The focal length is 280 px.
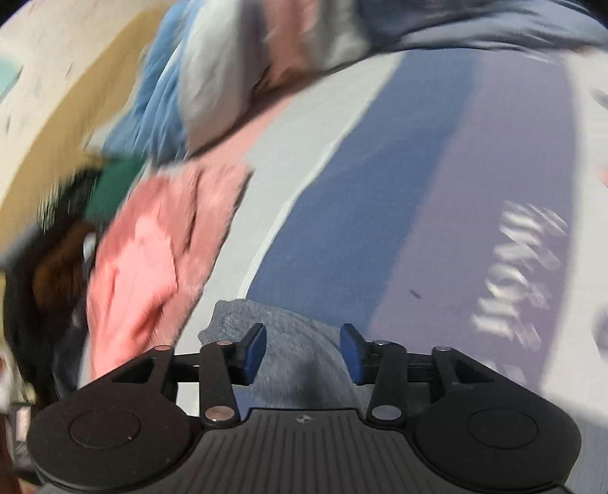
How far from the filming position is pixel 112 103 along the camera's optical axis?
0.91 meters

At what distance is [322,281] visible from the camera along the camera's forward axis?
0.26 m

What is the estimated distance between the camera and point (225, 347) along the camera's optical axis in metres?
0.09

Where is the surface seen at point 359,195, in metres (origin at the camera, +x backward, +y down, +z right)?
(-0.278, -0.071, 0.052)

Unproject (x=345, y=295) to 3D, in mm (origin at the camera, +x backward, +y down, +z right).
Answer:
(-245, 26, 33)

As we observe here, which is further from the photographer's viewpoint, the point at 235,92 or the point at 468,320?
the point at 235,92

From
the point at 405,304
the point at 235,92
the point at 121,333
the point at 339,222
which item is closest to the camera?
the point at 405,304

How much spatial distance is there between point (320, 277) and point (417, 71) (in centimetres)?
33.3

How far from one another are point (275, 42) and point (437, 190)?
0.36 m

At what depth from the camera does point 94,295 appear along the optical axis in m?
0.48

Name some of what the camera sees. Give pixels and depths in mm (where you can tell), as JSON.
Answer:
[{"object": "grey garment", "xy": [288, 353]}, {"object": "pink garment", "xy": [159, 258], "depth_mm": 361}, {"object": "green cloth", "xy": [113, 186], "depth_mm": 705}, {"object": "sheet", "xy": [361, 189], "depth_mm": 280}]

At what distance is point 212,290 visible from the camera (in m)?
0.34

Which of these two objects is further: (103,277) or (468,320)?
(103,277)

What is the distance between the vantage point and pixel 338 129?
13.47 inches

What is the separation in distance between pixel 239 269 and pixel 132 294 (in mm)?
180

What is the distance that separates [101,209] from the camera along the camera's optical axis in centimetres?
66.6

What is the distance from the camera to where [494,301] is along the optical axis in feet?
0.58

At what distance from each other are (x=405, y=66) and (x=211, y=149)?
0.39 m
